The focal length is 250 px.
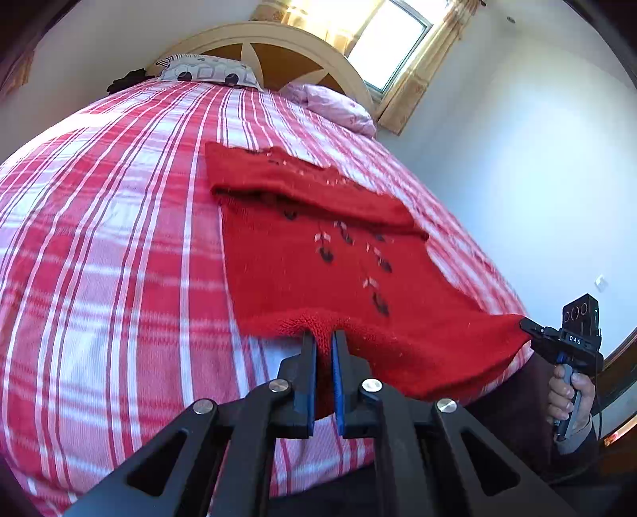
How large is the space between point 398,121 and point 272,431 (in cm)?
216.0

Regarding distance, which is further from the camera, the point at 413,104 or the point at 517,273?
the point at 413,104

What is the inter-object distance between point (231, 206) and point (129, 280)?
15.3 centimetres

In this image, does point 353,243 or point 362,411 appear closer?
point 362,411

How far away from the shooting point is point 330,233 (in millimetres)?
332

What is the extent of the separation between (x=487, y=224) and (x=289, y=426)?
1885mm

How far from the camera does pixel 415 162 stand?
83.14 inches

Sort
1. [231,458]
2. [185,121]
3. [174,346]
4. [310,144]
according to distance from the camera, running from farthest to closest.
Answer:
1. [310,144]
2. [185,121]
3. [174,346]
4. [231,458]

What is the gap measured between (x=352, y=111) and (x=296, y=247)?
1398 mm

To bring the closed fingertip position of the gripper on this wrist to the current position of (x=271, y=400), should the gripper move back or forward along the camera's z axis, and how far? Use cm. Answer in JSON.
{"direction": "back", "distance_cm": 6.0}

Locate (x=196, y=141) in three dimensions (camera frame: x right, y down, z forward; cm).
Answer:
(-23.3, -24.8, 36.9)

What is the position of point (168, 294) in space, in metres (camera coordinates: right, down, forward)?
(-0.121, 0.017, 0.168)

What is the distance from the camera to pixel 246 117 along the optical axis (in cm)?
62.9

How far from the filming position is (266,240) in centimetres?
26.1

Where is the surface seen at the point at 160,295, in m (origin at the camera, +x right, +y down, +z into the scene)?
(-0.126, 0.017, 0.163)

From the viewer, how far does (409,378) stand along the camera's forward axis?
0.600 ft

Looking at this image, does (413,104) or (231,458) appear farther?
(413,104)

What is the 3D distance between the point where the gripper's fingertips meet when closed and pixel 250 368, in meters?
0.070

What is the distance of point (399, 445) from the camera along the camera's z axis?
0.052m

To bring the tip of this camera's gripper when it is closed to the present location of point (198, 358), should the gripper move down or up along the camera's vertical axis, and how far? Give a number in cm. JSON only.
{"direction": "down", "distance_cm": 2.5}

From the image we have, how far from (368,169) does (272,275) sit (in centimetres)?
65.3

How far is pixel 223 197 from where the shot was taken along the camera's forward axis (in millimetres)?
271

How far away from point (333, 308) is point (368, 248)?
147 mm

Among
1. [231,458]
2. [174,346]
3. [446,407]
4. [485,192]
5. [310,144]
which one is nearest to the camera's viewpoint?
[231,458]

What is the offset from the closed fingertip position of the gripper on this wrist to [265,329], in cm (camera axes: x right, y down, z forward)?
(-3.7, 0.3, 3.1)

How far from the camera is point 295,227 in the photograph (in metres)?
0.303

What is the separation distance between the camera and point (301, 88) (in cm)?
117.5
